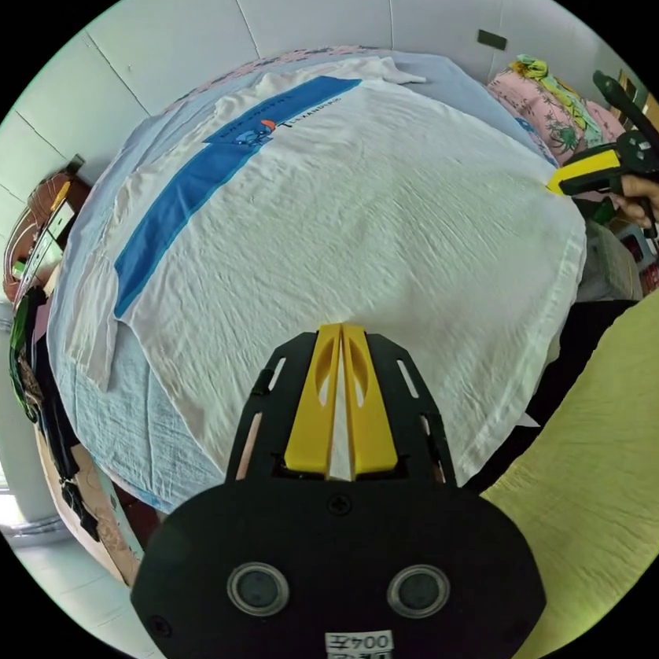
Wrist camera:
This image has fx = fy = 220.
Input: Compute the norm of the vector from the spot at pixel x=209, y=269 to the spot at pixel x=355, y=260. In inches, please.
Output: Roughly 7.7in.
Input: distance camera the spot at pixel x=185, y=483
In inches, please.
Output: Roughly 8.8in.
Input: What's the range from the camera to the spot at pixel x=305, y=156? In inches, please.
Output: Roughly 11.2in.
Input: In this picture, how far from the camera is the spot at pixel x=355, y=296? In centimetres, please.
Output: Roughly 23.4cm.
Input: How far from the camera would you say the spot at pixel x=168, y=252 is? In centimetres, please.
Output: Roughly 29.4cm.
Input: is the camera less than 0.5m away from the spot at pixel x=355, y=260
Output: Yes.
